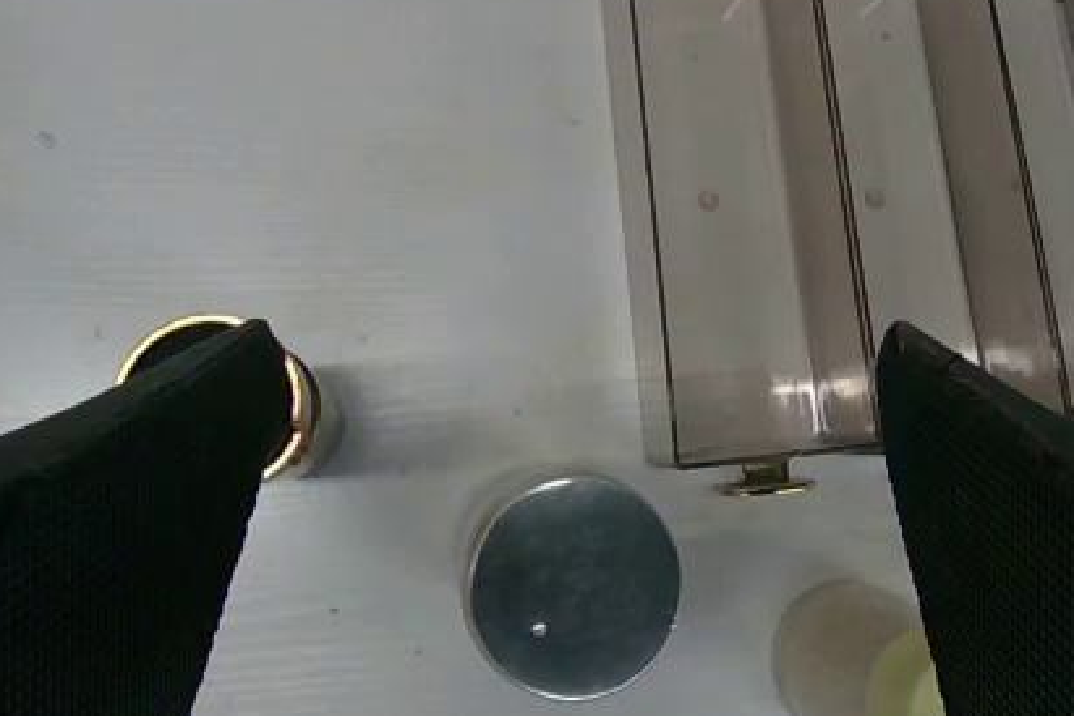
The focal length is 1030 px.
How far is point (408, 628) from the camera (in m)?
0.40
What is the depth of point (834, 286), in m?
0.46
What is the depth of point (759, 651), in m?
0.42
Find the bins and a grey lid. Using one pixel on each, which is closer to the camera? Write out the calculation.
Bins: at (983, 160), depth ≈ 48.5 cm
Grey lid: at (573, 586), depth ≈ 26.6 cm
Comparison: 26.6 < 48.5
Closer to the camera: grey lid
